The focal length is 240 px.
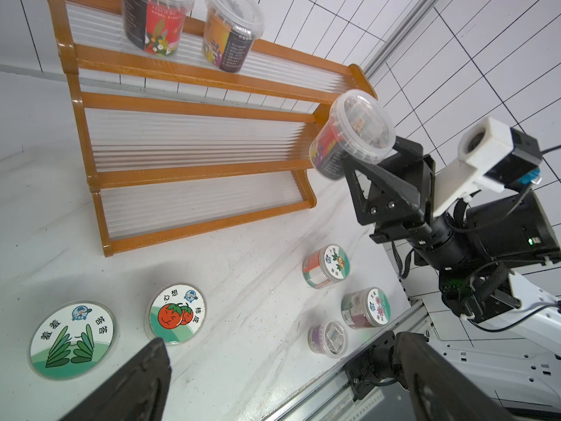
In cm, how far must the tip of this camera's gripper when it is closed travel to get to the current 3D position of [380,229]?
18.5

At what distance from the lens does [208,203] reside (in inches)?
20.88

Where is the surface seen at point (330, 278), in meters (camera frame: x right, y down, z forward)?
(0.111, 0.142, 0.527)

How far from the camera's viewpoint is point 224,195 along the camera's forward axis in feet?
1.840

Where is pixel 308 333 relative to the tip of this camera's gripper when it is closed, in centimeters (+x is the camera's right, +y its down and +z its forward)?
(6.2, 20.9, 43.7)

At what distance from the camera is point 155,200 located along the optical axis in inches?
18.63

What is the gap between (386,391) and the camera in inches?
22.71

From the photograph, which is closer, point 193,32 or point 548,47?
point 193,32

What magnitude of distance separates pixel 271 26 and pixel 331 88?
0.300m

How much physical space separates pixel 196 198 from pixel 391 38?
0.759 meters

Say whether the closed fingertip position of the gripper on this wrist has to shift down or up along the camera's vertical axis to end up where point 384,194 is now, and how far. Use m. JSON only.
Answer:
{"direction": "up", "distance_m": 0.066}

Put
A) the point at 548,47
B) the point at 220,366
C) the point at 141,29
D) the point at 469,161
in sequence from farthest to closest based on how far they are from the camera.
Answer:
the point at 548,47 → the point at 220,366 → the point at 141,29 → the point at 469,161

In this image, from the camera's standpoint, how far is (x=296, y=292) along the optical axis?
0.559 metres

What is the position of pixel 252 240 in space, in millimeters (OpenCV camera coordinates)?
(-64, 66, 554)

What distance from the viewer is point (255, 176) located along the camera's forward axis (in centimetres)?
63.3

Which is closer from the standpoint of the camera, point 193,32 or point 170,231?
point 193,32

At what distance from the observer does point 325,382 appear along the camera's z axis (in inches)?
19.99

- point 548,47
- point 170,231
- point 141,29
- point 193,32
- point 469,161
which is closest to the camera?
point 469,161

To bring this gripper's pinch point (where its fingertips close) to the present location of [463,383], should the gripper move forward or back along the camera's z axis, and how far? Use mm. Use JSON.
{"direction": "back", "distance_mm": 28}

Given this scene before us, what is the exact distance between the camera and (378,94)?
0.817 meters

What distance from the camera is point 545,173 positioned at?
0.534 metres

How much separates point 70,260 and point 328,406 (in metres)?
0.542

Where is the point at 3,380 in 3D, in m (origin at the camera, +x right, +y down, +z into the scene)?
(-0.346, 0.198, 0.293)

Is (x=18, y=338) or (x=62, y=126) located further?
(x=62, y=126)

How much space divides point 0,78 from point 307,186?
0.654m

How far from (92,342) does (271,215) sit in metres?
0.395

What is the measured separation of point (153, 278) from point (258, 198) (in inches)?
11.48
